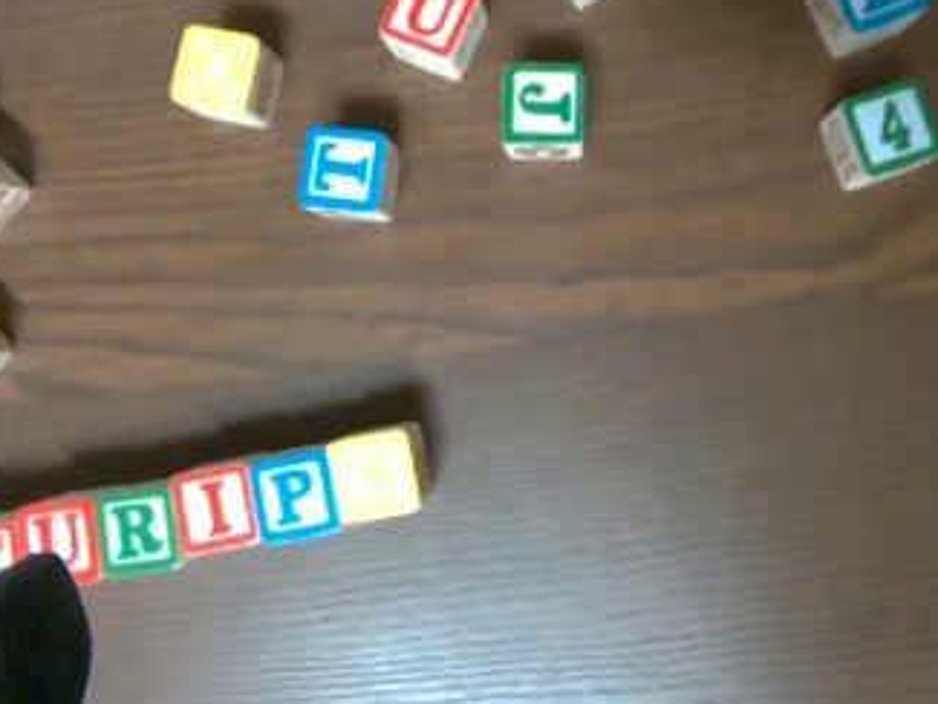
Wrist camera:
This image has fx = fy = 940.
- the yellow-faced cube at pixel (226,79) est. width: 4 centimeters
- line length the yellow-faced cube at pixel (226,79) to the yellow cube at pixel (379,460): 15 centimeters
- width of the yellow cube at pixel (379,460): 3 centimeters
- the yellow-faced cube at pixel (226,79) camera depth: 36 centimeters
